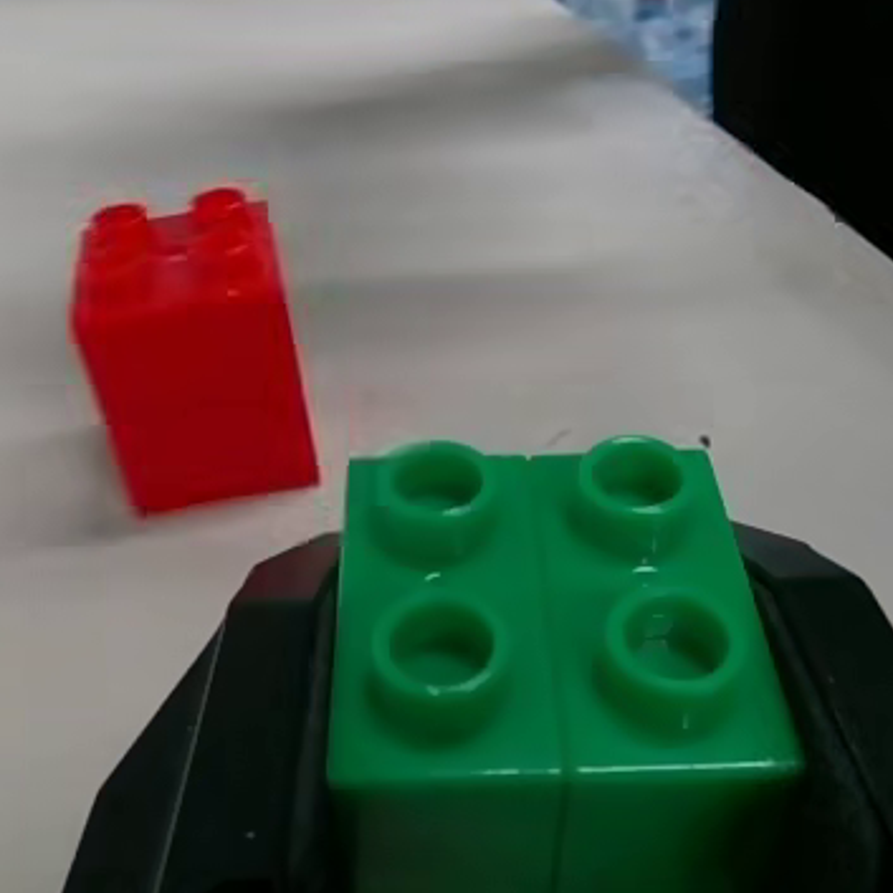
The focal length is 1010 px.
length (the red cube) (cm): 4.4
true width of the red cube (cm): 2.9
